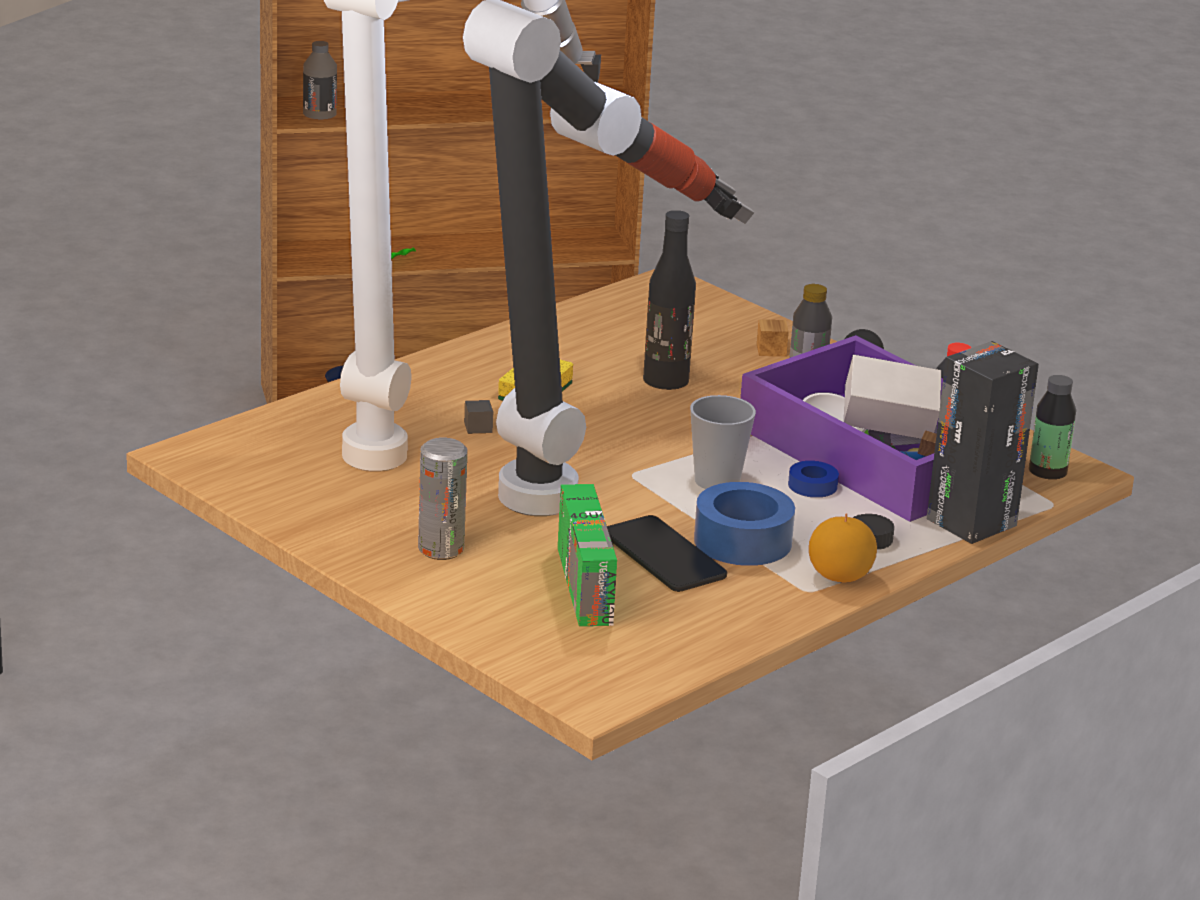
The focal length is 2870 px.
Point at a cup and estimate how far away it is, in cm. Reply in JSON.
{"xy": [720, 438], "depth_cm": 341.2}
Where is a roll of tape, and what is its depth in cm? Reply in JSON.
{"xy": [813, 479], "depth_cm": 345.5}
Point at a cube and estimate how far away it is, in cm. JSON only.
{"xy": [478, 416], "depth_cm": 354.9}
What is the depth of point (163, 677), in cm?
464.4
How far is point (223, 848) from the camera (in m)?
4.236
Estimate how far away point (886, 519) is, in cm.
337.4
